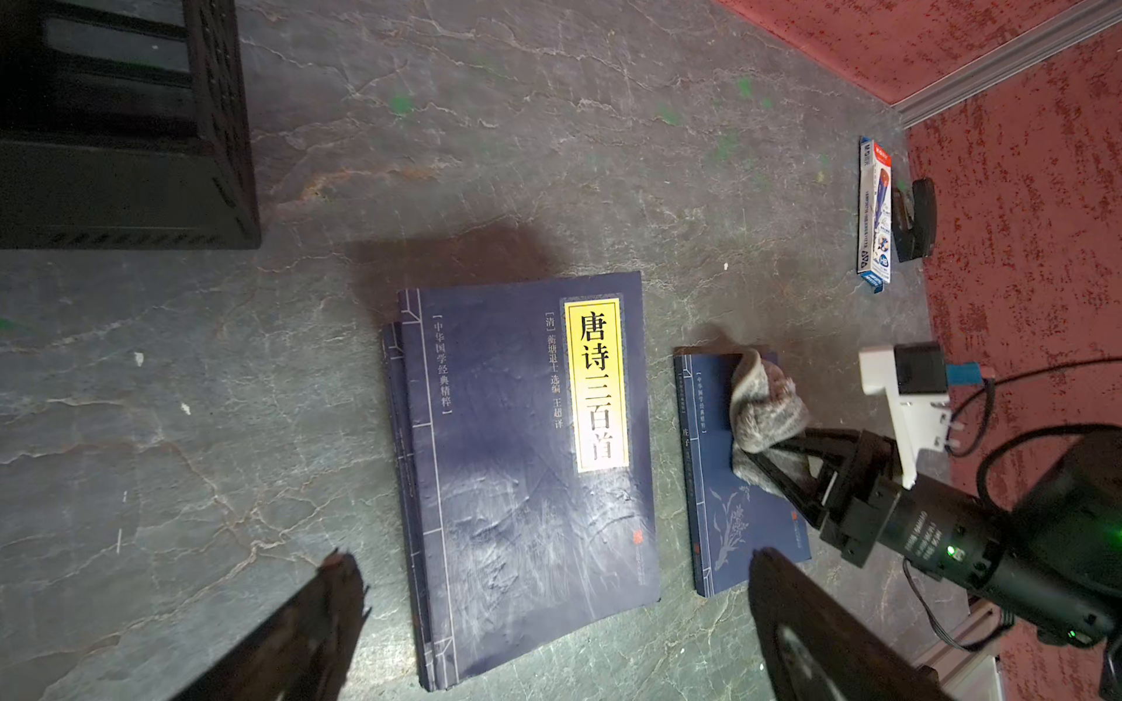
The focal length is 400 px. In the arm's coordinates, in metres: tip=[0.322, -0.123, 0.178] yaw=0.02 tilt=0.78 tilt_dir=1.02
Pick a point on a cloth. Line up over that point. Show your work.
Cloth: at (765, 412)
Spot straight below the gripper: (446, 491)
Offset right in the picture ≈ 0.256 m
Offset up in the picture ≈ 0.037 m
Picture right, in the arm's axes = (cos(yaw), sin(yaw)) = (cos(0.02), sin(0.02)) = (1.000, 0.020)
Picture up, in the arm's axes = (-sin(yaw), cos(yaw)) = (-0.020, 1.000)
Move = offset right * picture right + offset up * picture up = 0.256 * (1.000, 0.020) + 0.037 * (-0.020, 1.000) = (0.255, 0.042) m
Goal = tip + move = (0.322, -0.123) + (0.255, 0.042) = (0.577, -0.081) m
Distance to move = sqrt(0.255^2 + 0.042^2) = 0.258 m
Lined up before the move (within 0.02 m)? 0.258 >= 0.02, so no
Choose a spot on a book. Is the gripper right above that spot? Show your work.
Book: at (745, 535)
Spot straight below the gripper: (446, 491)
Offset right in the picture ≈ 0.270 m
Offset up in the picture ≈ -0.062 m
Picture right, in the arm's axes = (cos(yaw), sin(yaw)) = (cos(0.02), sin(0.02)) = (1.000, 0.020)
Picture up, in the arm's axes = (-sin(yaw), cos(yaw)) = (-0.020, 1.000)
Move = offset right * picture right + offset up * picture up = 0.270 * (1.000, 0.020) + (-0.062) * (-0.020, 1.000) = (0.271, -0.057) m
Goal = tip + move = (0.322, -0.123) + (0.271, -0.057) = (0.593, -0.180) m
Distance to move = sqrt(0.271^2 + (-0.057)^2) = 0.277 m
Lined up (within 0.02 m)? 0.277 >= 0.02, so no
